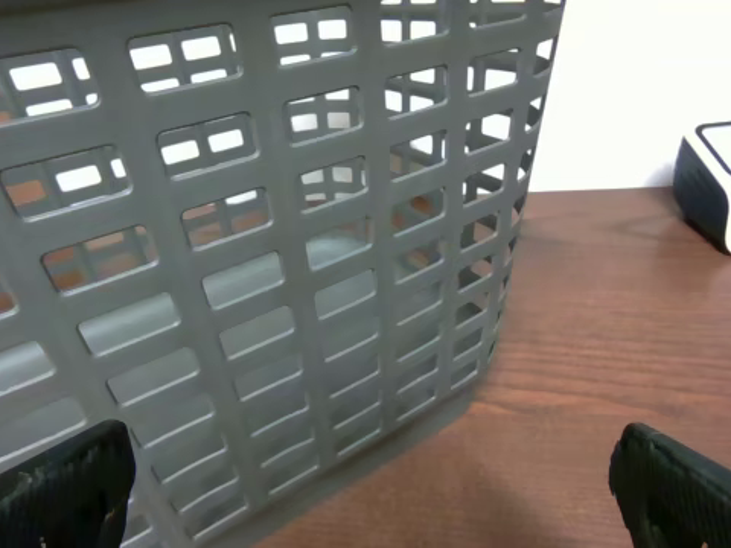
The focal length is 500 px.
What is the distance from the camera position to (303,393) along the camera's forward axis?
0.198 metres

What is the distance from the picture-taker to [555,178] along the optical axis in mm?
581

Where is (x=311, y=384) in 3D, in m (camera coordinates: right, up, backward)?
(-0.021, -0.044, -0.197)

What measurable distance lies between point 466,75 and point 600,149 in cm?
45.7

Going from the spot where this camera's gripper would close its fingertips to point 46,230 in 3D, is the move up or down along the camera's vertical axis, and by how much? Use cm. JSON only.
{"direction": "up", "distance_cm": 4.4}

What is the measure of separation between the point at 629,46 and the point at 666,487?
0.548 meters

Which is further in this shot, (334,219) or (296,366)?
(296,366)

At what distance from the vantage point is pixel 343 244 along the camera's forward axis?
194 millimetres

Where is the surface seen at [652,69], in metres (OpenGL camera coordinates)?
(0.300, 0.214, -0.509)

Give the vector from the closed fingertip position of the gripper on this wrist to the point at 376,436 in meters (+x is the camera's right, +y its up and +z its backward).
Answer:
(0.006, -0.047, -0.152)

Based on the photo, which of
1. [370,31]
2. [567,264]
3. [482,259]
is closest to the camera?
[370,31]

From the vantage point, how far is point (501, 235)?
22.6cm

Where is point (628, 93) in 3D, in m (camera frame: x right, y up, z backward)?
(0.282, 0.193, -0.524)

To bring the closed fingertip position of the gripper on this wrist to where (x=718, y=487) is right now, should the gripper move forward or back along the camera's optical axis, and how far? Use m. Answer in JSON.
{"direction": "back", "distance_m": 0.028}

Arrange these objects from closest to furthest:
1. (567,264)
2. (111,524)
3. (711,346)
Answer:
(111,524)
(711,346)
(567,264)

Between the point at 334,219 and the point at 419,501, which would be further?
the point at 419,501

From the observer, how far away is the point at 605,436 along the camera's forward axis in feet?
0.943

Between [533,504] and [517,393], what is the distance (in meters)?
0.079

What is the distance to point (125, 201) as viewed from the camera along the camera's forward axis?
124mm

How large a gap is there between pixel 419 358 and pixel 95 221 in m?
0.153

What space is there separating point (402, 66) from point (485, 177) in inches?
2.85

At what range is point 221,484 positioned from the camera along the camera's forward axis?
201 millimetres

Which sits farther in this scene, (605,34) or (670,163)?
(670,163)

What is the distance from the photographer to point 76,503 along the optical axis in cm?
7.9

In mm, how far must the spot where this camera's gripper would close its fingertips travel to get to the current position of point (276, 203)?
81

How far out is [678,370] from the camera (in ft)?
1.065

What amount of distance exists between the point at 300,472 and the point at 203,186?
5.90 inches
